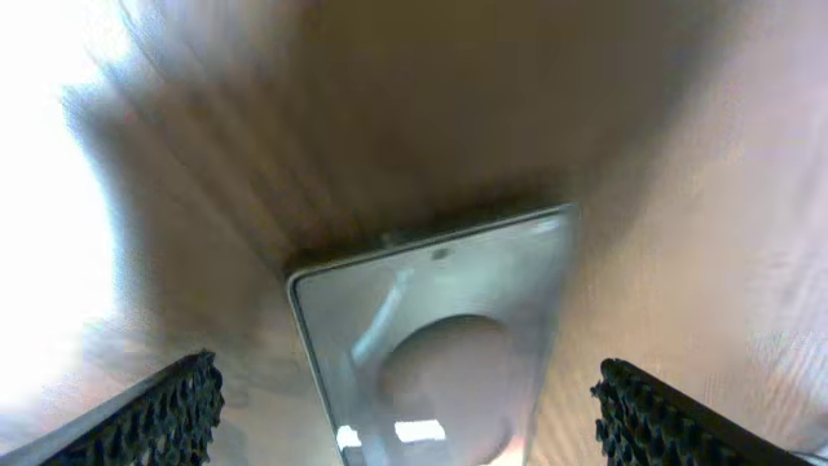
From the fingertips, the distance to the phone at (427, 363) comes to 0.042 m.
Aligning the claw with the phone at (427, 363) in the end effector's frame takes 0.004 m to the right and 0.025 m down.
